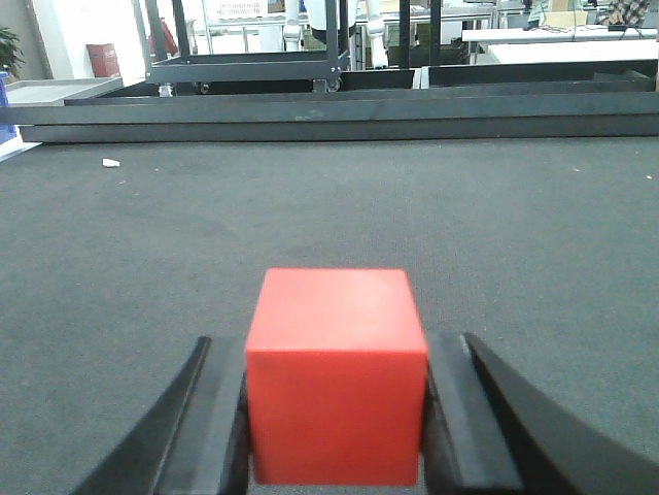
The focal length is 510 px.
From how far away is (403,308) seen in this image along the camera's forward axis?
10.2 cm

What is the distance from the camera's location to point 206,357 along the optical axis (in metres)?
0.103

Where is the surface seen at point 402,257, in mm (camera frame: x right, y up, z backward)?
(82, -30, -574)

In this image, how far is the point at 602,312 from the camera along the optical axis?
0.458m

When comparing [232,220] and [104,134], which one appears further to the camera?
[104,134]

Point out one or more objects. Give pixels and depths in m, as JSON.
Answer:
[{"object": "white scrap", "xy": [110, 162], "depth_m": 0.942}, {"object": "magnetic block", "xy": [338, 384], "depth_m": 0.093}]

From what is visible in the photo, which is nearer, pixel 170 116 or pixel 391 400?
pixel 391 400

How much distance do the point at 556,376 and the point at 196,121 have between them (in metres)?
0.847

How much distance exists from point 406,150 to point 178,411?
0.860 m

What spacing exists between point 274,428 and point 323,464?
14 mm

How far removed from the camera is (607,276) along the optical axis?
0.509 meters

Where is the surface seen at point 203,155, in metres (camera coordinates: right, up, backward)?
(-0.237, 0.142, -0.964)

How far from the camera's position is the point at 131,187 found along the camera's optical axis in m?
0.830

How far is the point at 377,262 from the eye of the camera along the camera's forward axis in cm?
56.6

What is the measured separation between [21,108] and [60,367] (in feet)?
2.818

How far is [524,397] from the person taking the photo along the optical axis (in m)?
0.088

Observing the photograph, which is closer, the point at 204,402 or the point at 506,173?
the point at 204,402

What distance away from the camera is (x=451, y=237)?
23.80 inches
